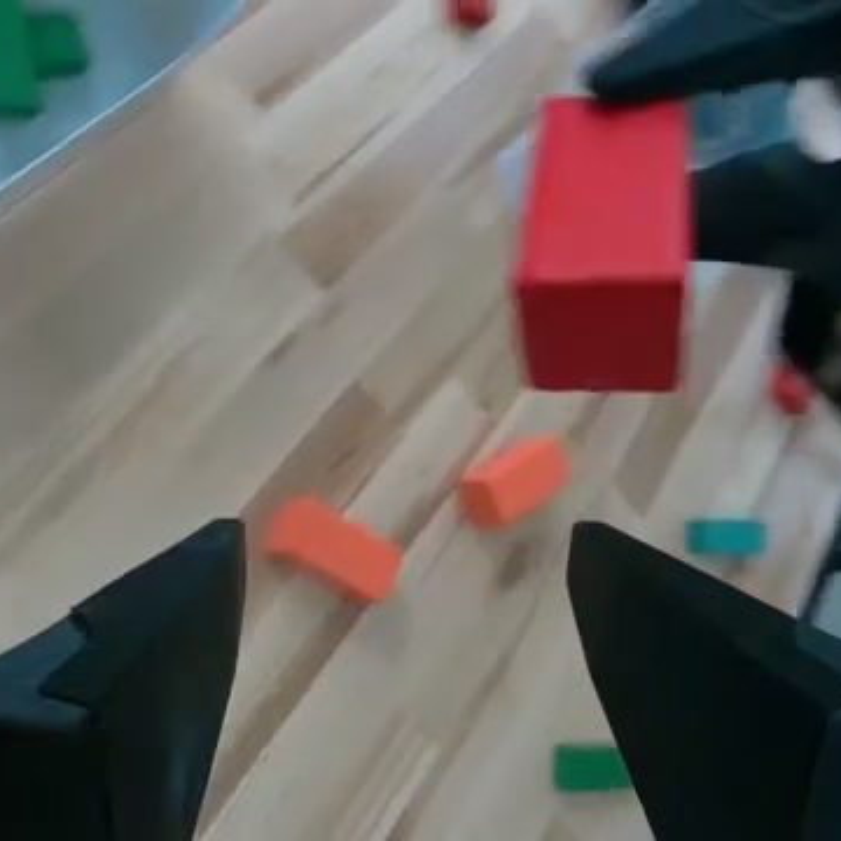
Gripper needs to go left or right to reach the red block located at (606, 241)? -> right
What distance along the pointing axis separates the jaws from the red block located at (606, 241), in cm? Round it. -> 5 cm
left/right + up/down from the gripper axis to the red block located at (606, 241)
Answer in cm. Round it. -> right by 4 cm; up by 4 cm
